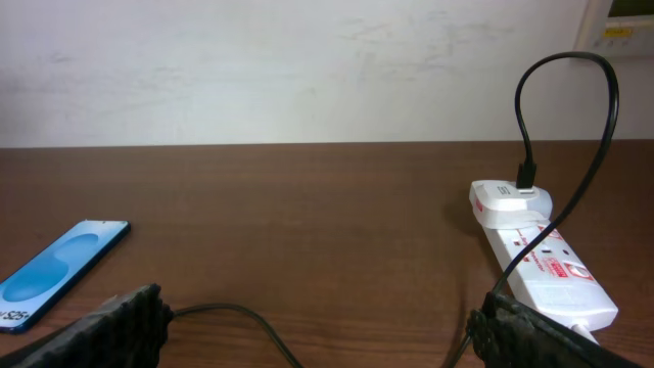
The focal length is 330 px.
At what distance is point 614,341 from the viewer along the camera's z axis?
257mm

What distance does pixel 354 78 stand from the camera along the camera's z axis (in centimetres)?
56.9

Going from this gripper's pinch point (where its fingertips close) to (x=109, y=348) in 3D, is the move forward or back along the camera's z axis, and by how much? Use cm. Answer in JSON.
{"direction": "back", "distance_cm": 2.3}

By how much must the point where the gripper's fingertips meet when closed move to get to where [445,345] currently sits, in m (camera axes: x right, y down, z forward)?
(0.096, 0.094, 0.168)

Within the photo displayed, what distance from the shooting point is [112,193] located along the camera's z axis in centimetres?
50.5

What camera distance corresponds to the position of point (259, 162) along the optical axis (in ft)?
1.889

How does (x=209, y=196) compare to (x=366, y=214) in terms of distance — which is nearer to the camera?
(x=366, y=214)

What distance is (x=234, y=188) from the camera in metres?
0.501

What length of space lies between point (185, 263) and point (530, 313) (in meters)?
0.354

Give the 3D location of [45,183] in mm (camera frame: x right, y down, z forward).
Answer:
(-465, 1, 548)

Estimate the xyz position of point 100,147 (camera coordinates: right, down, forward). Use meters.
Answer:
(-0.461, -0.073, 0.678)

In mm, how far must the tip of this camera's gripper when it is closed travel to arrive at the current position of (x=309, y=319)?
213

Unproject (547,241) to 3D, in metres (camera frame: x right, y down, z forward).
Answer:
(0.219, 0.058, 0.323)

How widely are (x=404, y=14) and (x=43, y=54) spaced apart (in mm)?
641

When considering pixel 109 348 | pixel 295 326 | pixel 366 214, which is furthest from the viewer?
pixel 366 214

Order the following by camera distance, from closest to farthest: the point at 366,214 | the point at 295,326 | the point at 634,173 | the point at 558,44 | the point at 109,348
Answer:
the point at 109,348, the point at 295,326, the point at 366,214, the point at 634,173, the point at 558,44

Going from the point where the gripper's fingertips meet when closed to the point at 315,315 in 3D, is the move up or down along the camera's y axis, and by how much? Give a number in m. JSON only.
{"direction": "down", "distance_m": 0.083}

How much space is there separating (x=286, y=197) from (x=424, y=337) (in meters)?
0.264

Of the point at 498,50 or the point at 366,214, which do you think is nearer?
the point at 366,214

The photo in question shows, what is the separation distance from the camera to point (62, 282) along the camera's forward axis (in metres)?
0.332

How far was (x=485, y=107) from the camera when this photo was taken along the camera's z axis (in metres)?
0.575

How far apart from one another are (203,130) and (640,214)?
676 mm

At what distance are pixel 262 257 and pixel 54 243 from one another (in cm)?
25.6

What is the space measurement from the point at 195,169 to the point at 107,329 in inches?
20.69

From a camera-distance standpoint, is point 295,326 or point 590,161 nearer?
point 295,326

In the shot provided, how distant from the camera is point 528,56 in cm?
52.8

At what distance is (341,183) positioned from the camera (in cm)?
49.7
